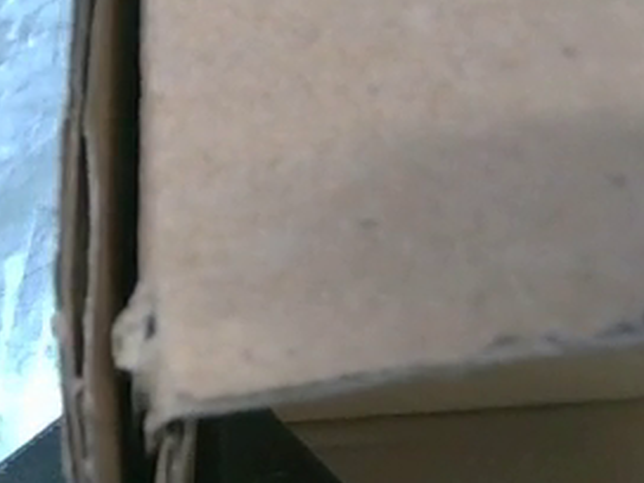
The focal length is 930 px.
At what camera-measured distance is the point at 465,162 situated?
6.9cm

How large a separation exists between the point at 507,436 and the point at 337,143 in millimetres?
183

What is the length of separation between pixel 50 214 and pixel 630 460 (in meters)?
0.167

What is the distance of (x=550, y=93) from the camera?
7.1cm

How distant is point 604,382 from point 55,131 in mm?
164

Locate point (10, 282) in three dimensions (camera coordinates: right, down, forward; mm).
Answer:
(-88, 12, 253)

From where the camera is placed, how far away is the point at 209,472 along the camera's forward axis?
0.279 ft

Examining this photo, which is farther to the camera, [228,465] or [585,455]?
[585,455]

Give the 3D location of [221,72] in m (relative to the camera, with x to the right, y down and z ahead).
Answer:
(-0.008, -0.013, 0.072)

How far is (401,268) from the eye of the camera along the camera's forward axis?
66mm

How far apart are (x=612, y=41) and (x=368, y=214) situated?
23mm

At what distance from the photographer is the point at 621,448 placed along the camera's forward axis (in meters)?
0.238

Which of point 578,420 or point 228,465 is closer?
point 228,465

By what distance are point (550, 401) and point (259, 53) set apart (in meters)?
0.187

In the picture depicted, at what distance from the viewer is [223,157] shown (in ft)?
0.227

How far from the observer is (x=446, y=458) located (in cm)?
23.5

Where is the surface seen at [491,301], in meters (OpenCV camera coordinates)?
(0.011, 0.004, 0.065)

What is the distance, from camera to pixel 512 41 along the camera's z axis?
72 millimetres

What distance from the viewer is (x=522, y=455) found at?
9.31 inches

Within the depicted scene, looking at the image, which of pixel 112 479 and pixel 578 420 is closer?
pixel 112 479
